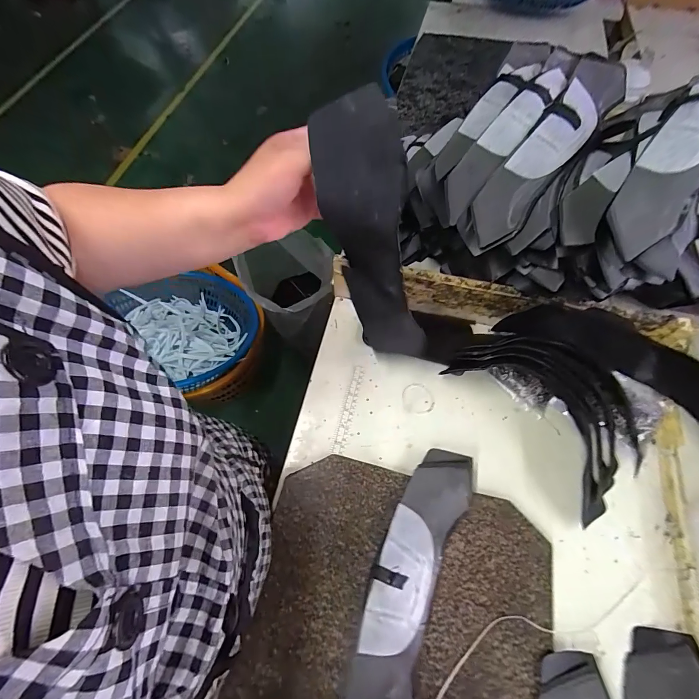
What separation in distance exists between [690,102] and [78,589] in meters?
0.657

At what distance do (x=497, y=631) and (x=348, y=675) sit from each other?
171 mm

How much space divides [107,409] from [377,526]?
350 millimetres

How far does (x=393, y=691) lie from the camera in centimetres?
35.7

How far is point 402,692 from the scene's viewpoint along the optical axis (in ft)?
1.168

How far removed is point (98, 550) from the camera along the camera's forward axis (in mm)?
167

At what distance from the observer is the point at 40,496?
0.512 ft

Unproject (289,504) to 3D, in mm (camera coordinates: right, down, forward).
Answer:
(-78, 201, 447)

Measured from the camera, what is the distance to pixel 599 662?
382 mm

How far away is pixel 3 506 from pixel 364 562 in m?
0.370

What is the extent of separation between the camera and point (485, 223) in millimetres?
479

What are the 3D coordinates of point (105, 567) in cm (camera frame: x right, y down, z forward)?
(-11.9, 10.6, 16.7)

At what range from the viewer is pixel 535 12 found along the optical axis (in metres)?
1.128

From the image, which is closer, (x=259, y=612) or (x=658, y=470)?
(x=259, y=612)

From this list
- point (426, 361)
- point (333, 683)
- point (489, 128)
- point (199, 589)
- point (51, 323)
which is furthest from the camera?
point (426, 361)

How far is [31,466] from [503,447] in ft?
1.670

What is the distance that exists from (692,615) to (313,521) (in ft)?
1.499

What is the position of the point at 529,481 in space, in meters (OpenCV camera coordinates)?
(0.249, 0.184, 0.479)

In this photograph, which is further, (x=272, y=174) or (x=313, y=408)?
(x=313, y=408)

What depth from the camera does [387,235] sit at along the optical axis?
0.309 meters

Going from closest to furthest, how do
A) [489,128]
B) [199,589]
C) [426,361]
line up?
[199,589], [489,128], [426,361]

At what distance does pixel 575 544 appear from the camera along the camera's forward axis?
43.6cm
